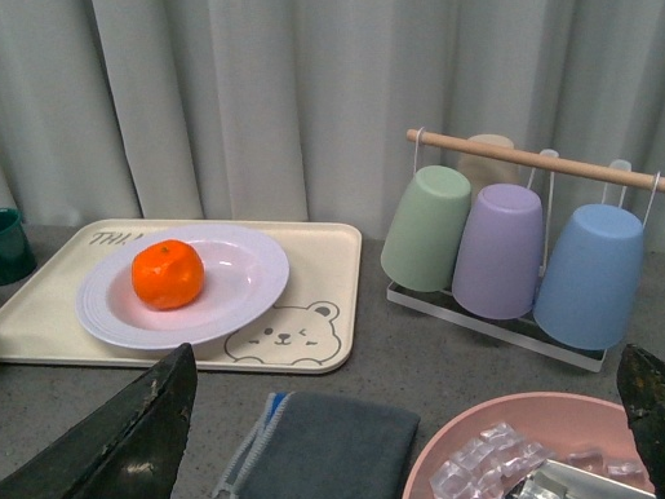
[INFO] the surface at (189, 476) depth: 40 centimetres
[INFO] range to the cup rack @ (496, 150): 50 centimetres
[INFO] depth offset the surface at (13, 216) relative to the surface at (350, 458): 25 centimetres
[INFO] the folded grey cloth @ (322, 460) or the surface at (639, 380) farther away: the folded grey cloth @ (322, 460)
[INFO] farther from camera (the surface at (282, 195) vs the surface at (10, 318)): the surface at (282, 195)
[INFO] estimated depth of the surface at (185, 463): 41 centimetres
